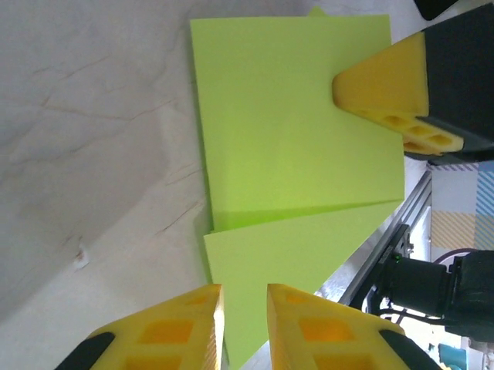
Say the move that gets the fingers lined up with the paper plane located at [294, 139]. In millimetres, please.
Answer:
23mm right, then 30mm up
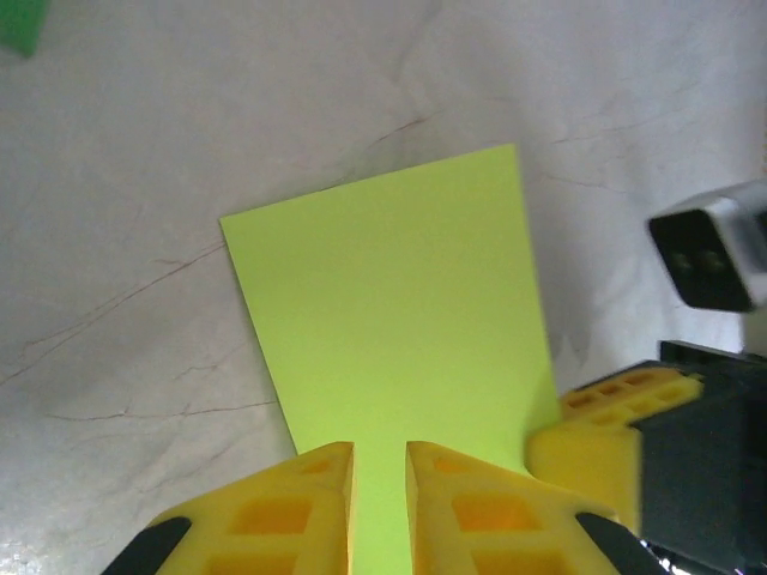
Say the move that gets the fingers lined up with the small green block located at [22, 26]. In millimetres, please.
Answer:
73mm left, then 79mm up
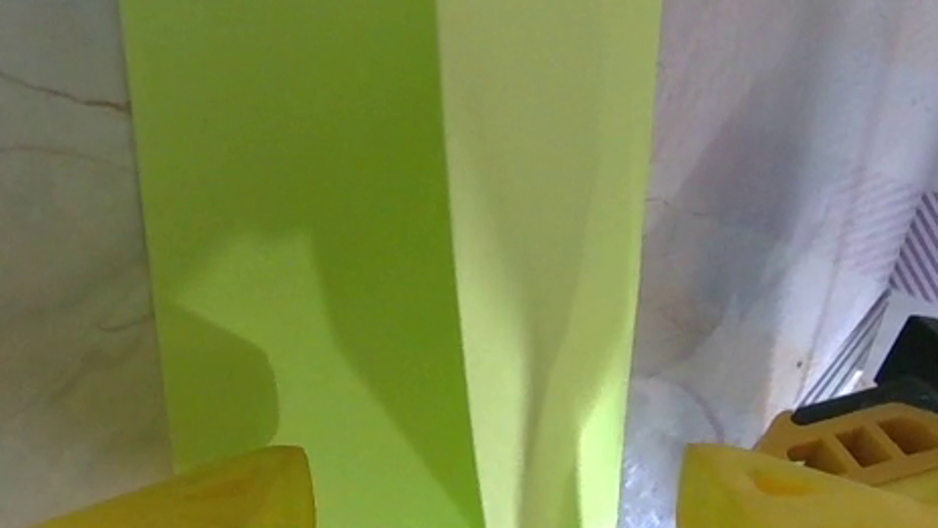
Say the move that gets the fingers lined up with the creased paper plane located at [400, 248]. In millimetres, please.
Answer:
11mm left, then 24mm up
